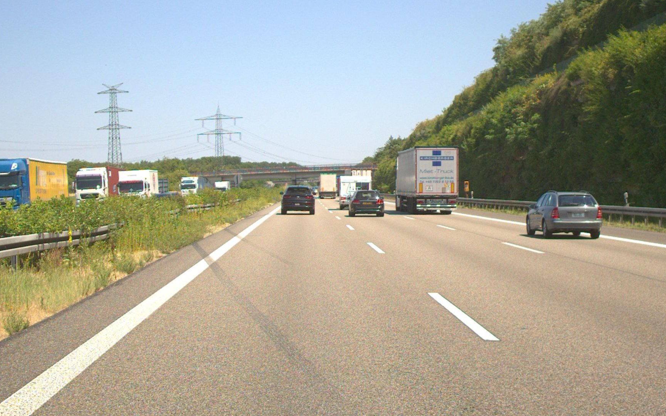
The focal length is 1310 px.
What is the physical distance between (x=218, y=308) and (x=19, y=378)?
6.12 m

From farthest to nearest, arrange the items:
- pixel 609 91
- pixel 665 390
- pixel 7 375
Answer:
1. pixel 609 91
2. pixel 7 375
3. pixel 665 390

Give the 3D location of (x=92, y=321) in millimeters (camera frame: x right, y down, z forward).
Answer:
(-2732, 1274, 14869)

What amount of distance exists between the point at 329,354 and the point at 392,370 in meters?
1.24

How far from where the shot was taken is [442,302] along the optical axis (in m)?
17.6

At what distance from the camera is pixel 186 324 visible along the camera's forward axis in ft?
47.7

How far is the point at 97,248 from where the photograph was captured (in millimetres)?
23803

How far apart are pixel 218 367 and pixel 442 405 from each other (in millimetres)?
2683

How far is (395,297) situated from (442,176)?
2307 inches

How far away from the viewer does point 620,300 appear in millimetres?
18097

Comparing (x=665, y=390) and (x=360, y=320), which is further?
(x=360, y=320)

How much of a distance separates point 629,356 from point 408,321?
3.61 meters

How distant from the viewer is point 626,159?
67.3 metres

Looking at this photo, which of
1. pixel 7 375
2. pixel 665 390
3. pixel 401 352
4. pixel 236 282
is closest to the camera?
pixel 665 390

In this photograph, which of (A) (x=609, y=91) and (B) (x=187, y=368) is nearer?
(B) (x=187, y=368)

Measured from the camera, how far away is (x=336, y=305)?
1715cm

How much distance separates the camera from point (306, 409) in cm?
917

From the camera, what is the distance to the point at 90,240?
84.9ft

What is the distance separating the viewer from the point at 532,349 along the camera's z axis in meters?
12.4

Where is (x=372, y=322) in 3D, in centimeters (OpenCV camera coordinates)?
(44, 129, 1490)

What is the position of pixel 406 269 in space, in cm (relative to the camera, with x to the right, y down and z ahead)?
(137, 115, 2448)

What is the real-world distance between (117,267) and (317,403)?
546 inches

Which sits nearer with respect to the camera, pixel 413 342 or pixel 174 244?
pixel 413 342
